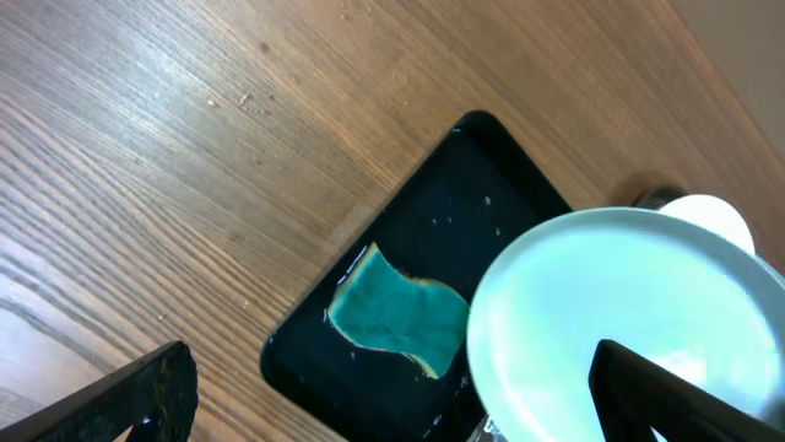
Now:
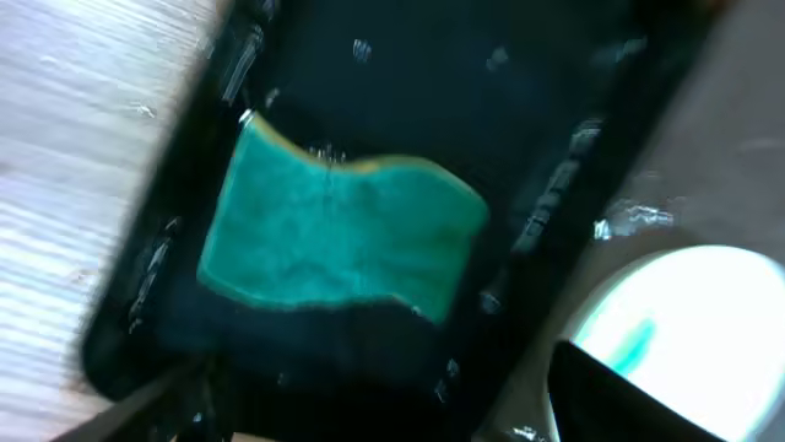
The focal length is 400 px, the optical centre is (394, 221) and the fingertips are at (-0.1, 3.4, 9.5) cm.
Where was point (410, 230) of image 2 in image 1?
[438, 321]
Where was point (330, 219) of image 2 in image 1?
[403, 305]
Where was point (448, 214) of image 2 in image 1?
[457, 317]
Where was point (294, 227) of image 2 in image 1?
[384, 305]
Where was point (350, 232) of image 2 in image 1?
[410, 315]
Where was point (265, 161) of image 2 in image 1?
[380, 268]
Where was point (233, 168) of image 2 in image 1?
[363, 268]
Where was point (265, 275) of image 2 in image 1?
[360, 327]
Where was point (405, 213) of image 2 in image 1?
[440, 310]
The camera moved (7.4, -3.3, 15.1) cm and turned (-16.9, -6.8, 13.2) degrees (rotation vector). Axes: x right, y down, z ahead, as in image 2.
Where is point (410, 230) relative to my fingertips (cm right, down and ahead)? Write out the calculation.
Match in image 1: (438, 321)
Lens distortion: small
With the camera's turn undone = (438, 321) rotated by (16.9, 6.8, -13.2) degrees = (493, 185)
Shift in x = 493 - 410 = 83 px
Pixels from centre = 493 - 394 = 99 px
Depth = (focal length * move right - pixels from centre * move ahead) / shift = (400 * 7.4 - 99 * 15.1) / 83 = (2960 - 1494.9) / 83 = 1465.1 / 83 = 17.7 cm
Right of the camera = (x - centre x) * depth / focal length = (410 - 394) * 17.7 / 400 = 0.7 cm
Down from the camera = (y - centre y) * depth / focal length = (230 - 221) * 17.7 / 400 = 0.4 cm
From the fingertips = (right, down, depth) - fingertips = (0.7, 0.4, 17.7) - (-0.1, 3.4, 9.5) = (0.8, -3.0, 8.2) cm
Between the fingers? no
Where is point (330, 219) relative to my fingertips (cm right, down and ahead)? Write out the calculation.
Match in image 1: (403, 305)
Lens distortion: small
With the camera's turn undone = (403, 305) rotated by (16.9, 6.8, -13.2) degrees = (456, 177)
Shift in x = 456 - 330 = 126 px
Pixels from centre = 456 - 394 = 62 px
Depth = (focal length * move right - pixels from centre * move ahead) / shift = (400 * 7.4 - 62 * 15.1) / 126 = (2960 - 936.2) / 126 = 2023.8 / 126 = 16.1 cm
Right of the camera = (x - centre x) * depth / focal length = (330 - 394) * 16.1 / 400 = -2.6 cm
Down from the camera = (y - centre y) * depth / focal length = (219 - 221) * 16.1 / 400 = -0.1 cm
From the fingertips = (right, down, depth) - fingertips = (-2.6, -0.1, 16.1) - (-0.1, 3.4, 9.5) = (-2.5, -3.5, 6.6) cm
Between the fingers? no
